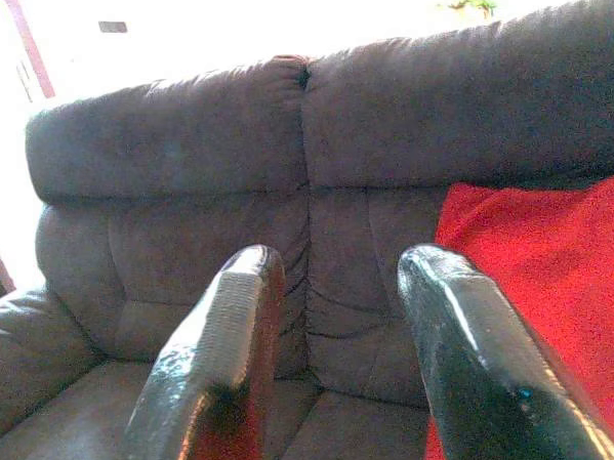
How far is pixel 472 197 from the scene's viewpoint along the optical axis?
529mm

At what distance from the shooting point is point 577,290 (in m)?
0.40

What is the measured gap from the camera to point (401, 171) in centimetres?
57.9

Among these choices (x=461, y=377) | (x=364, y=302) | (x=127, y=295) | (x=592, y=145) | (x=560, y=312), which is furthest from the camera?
(x=127, y=295)

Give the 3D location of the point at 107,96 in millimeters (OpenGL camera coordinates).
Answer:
(-384, 256, -809)

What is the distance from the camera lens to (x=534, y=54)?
18.93 inches

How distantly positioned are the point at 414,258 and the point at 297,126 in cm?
57.9

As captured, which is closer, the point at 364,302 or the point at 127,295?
the point at 364,302

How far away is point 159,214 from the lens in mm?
782

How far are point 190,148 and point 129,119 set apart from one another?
146 mm

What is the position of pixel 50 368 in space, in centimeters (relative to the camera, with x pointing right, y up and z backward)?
(-49.0, -26.5, -80.2)

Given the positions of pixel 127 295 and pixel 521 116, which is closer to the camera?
pixel 521 116

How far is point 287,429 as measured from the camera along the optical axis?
60.4cm

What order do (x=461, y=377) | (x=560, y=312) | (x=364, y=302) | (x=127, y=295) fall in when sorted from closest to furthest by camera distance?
(x=461, y=377), (x=560, y=312), (x=364, y=302), (x=127, y=295)

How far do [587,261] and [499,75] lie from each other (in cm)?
23.9

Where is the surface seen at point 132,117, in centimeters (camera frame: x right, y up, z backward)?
(-31.6, 20.4, -76.4)

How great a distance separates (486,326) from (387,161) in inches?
21.23

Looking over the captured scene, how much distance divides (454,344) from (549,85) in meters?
0.52

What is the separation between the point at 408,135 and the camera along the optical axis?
1.832 feet

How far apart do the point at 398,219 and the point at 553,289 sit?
224mm

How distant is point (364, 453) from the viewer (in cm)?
54.7

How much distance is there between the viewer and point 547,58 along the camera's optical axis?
47.4cm

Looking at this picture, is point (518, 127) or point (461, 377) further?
point (518, 127)
